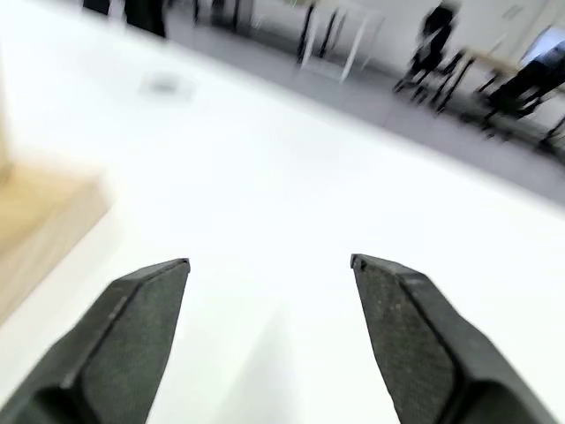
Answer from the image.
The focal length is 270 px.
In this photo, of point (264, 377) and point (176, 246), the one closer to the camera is point (264, 377).
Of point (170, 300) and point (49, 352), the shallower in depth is point (49, 352).
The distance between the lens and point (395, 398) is 72 millimetres.
